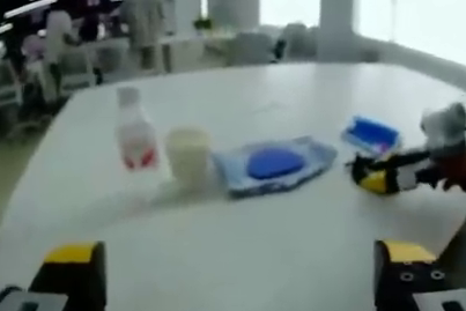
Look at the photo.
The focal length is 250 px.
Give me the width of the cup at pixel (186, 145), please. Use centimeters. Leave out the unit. 6.1
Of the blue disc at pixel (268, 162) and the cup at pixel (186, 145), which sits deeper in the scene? blue disc
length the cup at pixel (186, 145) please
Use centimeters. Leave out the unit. 9.2
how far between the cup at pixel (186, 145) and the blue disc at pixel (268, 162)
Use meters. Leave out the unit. 0.156
